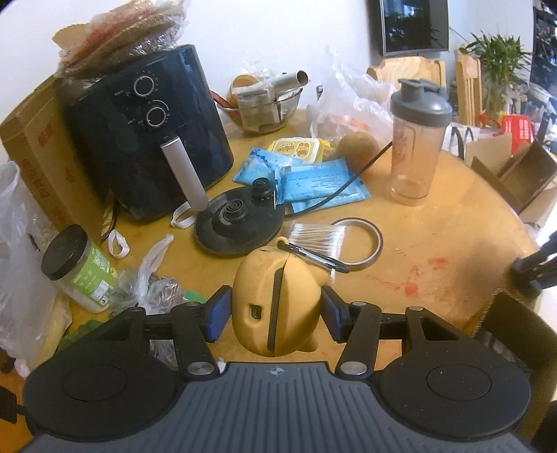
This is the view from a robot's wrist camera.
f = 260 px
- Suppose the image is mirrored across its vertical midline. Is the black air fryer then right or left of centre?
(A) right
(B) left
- A
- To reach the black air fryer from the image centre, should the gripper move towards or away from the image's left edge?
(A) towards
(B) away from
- A
